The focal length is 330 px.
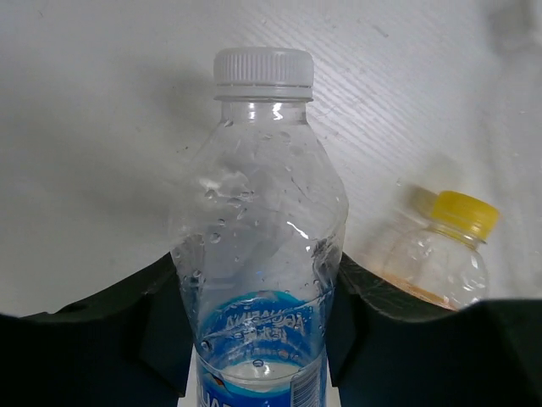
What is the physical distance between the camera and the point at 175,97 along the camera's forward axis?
0.150m

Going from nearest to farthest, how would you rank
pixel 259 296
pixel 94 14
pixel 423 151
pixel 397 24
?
pixel 259 296 < pixel 94 14 < pixel 397 24 < pixel 423 151

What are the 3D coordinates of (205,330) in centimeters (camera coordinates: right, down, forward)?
(-2.0, 3.5, 9.6)

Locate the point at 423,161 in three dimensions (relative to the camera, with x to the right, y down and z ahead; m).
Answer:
(0.088, -0.027, 0.193)

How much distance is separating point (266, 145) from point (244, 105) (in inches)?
0.55

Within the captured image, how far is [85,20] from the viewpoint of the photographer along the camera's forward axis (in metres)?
0.134

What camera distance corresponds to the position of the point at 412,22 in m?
0.168

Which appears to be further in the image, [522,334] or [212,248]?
[212,248]

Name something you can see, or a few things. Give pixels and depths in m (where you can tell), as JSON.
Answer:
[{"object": "yellow-capped bottle", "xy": [445, 249], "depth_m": 0.191}, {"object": "clear blue-labelled bottle", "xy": [258, 213]}]

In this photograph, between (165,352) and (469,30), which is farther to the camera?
(469,30)

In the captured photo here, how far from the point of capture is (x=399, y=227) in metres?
0.202

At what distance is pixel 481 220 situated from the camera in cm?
17.0

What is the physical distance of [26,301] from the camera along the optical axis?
0.523 ft

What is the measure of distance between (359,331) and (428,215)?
0.154m

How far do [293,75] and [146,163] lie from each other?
0.291 ft

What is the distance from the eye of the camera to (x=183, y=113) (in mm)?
153

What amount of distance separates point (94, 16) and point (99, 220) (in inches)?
3.47

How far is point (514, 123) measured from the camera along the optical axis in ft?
0.662
